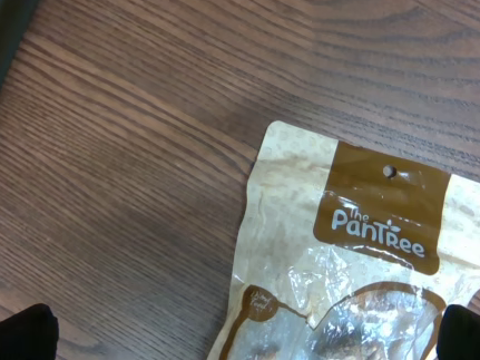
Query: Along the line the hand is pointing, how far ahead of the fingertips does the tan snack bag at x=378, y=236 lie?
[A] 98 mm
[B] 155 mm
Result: A
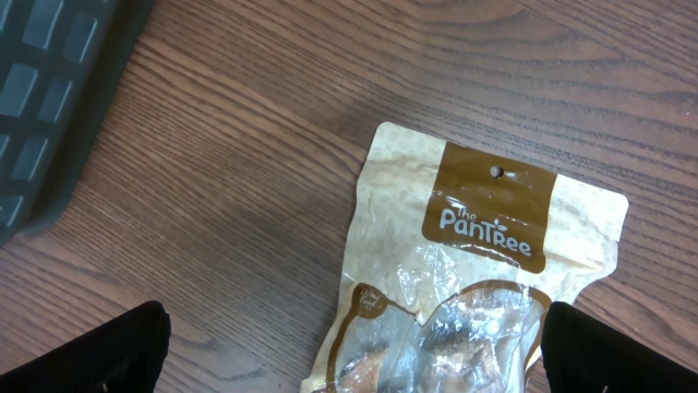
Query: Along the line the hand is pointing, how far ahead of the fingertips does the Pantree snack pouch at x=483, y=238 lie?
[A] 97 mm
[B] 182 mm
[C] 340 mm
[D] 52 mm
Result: A
